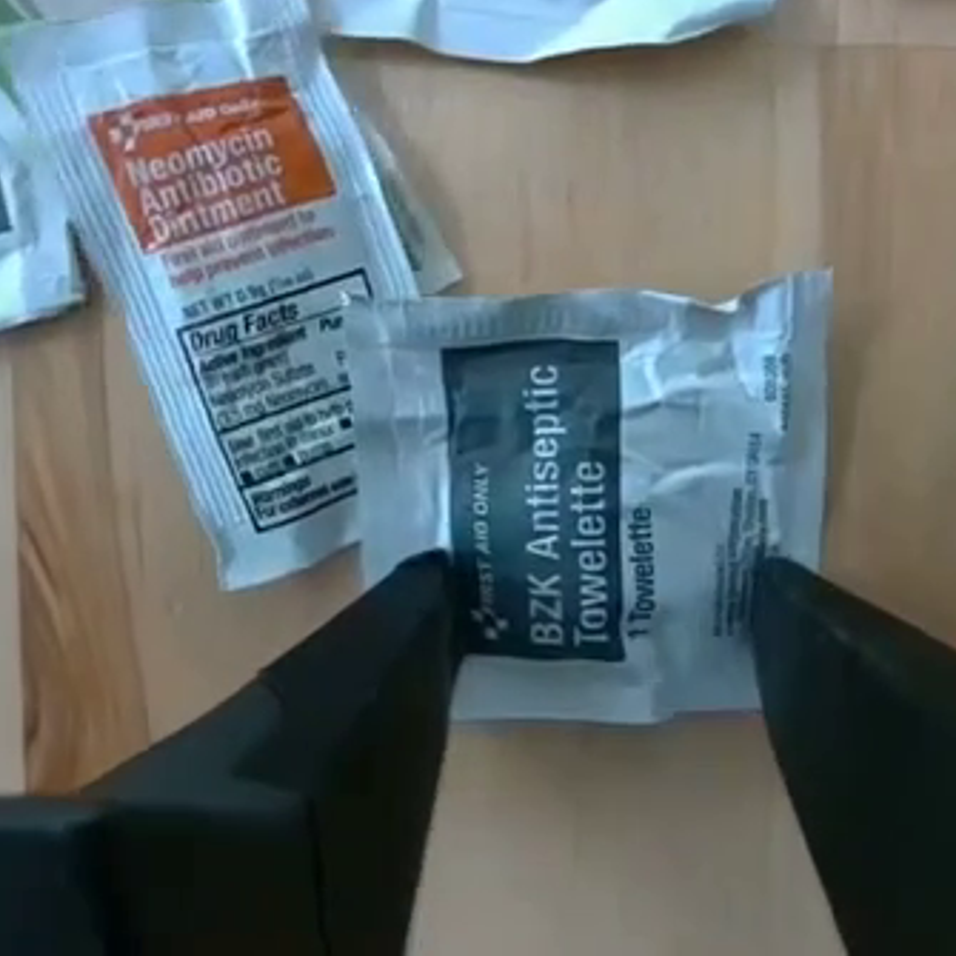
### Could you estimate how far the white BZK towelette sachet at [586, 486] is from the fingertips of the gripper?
17 millimeters.

